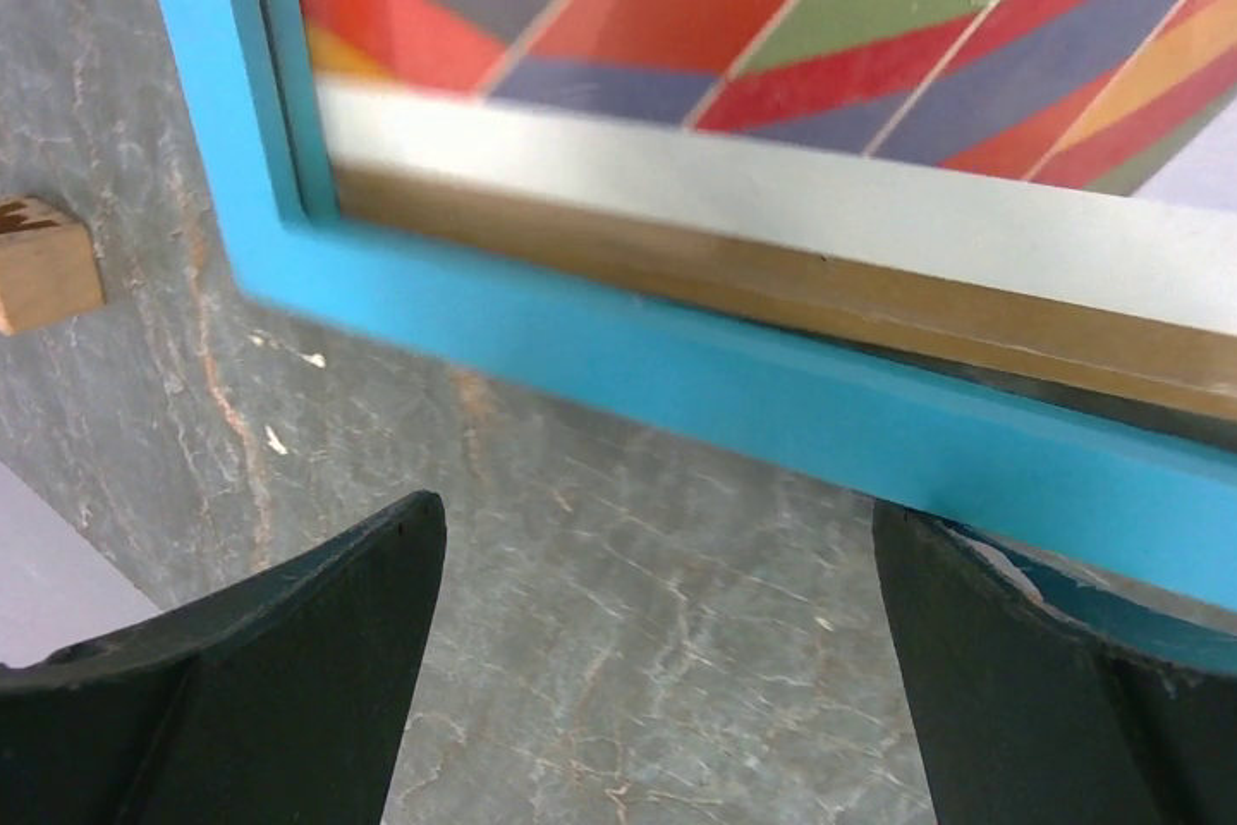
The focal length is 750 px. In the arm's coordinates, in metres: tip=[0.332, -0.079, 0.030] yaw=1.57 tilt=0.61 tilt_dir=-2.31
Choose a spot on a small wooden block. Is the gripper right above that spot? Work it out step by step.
Small wooden block: pixel (11, 250)
Where the gripper would land: (704, 457)
Gap right in the picture ≈ -0.213 m
Gap up in the picture ≈ 0.028 m
Picture right, in the arm's axes = (cos(yaw), sin(yaw)) = (cos(1.57), sin(1.57)) = (0.001, 1.000)
Picture up, in the arm's axes = (-sin(yaw), cos(yaw)) = (-1.000, 0.001)
Move = gap right × picture right + gap up × picture up = -0.213 × (0.001, 1.000) + 0.028 × (-1.000, 0.001) = (-0.028, -0.213) m
New position = tip + move = (0.332, -0.079) + (-0.028, -0.213) = (0.304, -0.292) m
Length of the move = √((-0.028)² + (-0.213)²) = 0.215 m
Lined up (within 0.02 m)? 0.215 ≥ 0.02, so no
